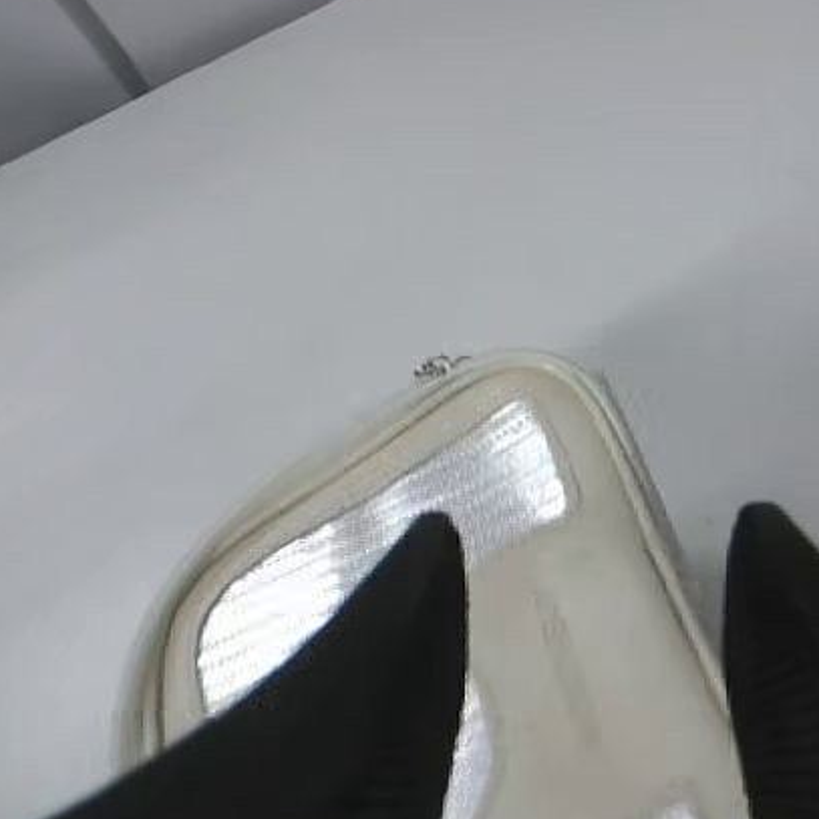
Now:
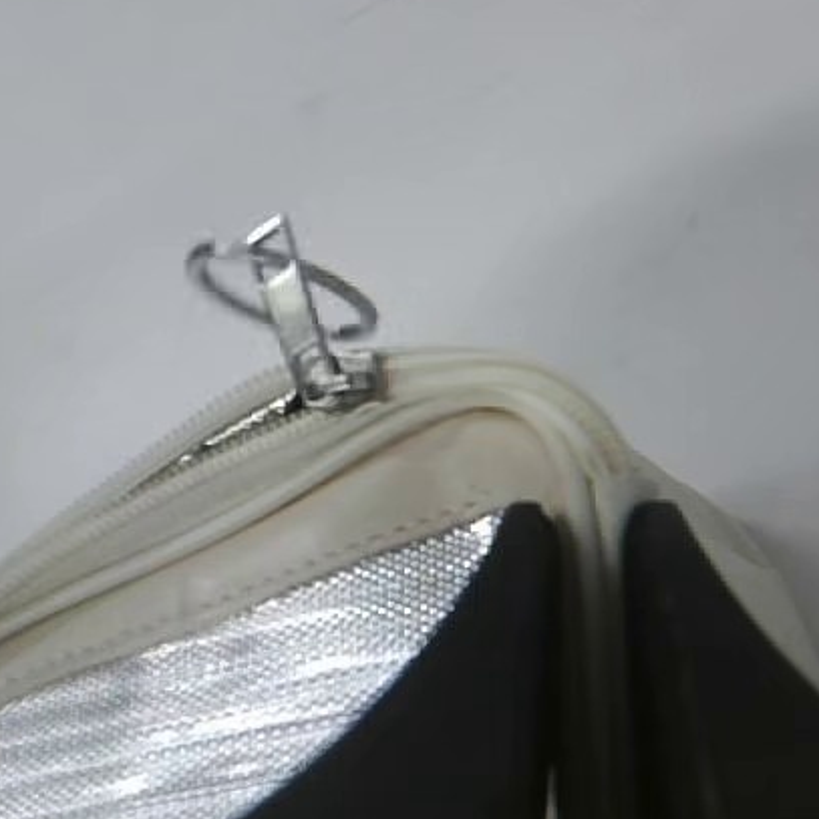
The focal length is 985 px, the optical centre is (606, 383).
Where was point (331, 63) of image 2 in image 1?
[343, 292]
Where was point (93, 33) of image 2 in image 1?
[160, 297]
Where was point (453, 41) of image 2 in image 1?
[428, 268]
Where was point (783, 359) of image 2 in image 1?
[662, 410]
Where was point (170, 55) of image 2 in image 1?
[222, 303]
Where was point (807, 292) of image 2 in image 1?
[670, 371]
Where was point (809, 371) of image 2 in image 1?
[678, 414]
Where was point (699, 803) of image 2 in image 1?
on the gripper
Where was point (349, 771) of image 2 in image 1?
on the gripper
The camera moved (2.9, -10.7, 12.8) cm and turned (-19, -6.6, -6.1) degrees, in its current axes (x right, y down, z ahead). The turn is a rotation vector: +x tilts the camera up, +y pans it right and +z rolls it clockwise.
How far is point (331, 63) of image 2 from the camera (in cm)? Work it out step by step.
In image 1: (343, 292)
Lens distortion: small
Without the rotation = (343, 292) rotated by (19, 6.6, 6.1) degrees = (473, -79)
Parallax in x = 473 - 331 = 142 px
Pixels from centre = 473 - 606 = -133 px
Depth = (focal length × move right - pixels from centre × move ahead) / parallax = (985 × 2.9 - (-133) × 12.8) / 142 = (2856.5 - (-1702.4)) / 142 = 4558.9 / 142 = 32.1 cm
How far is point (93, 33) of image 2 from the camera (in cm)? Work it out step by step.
In image 1: (160, 297)
Lens distortion: small
Without the rotation = (160, 297) rotated by (19, 6.6, 6.1) degrees = (286, -88)
Parallax in x = 286 - 93 = 193 px
Pixels from centre = 286 - 606 = -320 px
Depth = (focal length × move right - pixels from centre × move ahead) / parallax = (985 × 2.9 - (-320) × 12.8) / 193 = (2856.5 - (-4096)) / 193 = 6952.5 / 193 = 36.0 cm
